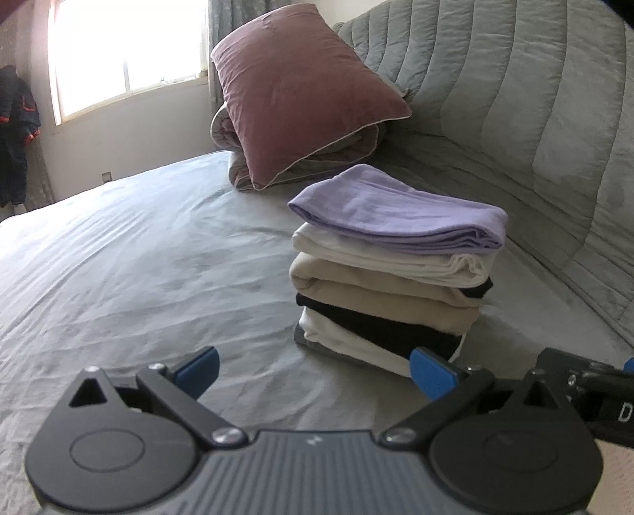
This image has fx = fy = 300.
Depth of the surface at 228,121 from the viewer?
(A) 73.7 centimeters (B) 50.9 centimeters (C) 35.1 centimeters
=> A
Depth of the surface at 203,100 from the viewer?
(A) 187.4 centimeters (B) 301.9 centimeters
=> A
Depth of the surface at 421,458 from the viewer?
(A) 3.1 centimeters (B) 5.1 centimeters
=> B
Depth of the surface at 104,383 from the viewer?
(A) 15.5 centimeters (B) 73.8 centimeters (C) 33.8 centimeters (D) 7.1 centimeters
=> D
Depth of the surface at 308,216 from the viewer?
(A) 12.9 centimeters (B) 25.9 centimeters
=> B
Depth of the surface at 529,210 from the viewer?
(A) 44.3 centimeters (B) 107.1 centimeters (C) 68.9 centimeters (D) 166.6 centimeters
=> A
